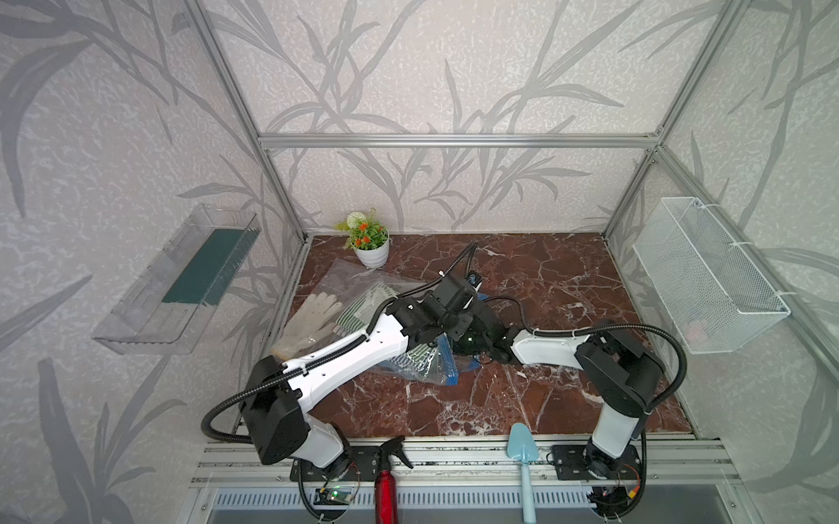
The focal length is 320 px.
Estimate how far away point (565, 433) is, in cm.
79.6
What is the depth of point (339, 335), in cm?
93.2
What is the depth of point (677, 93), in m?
0.87
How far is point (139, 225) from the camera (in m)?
0.61
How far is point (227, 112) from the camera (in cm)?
85.6
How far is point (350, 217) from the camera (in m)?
1.06
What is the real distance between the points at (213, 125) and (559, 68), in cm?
89.4
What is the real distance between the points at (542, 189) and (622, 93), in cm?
35.3
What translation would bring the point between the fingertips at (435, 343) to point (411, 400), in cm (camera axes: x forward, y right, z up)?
-4.3, -6.0, -13.9
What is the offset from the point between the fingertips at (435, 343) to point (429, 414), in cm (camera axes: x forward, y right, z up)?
-6.2, -1.2, -16.6
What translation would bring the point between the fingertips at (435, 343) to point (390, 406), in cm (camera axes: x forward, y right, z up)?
-5.0, -11.5, -15.0
